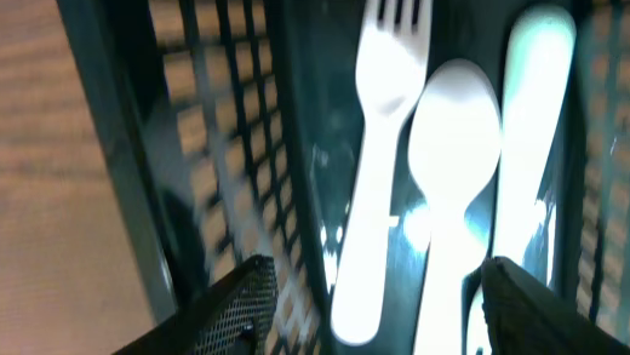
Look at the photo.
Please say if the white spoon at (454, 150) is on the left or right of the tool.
right
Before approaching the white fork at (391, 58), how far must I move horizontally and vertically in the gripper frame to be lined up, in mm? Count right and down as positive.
8, -36
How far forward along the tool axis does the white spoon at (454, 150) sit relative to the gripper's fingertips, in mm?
58
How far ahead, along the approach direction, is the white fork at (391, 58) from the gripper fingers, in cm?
6.8
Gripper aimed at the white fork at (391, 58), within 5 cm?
yes
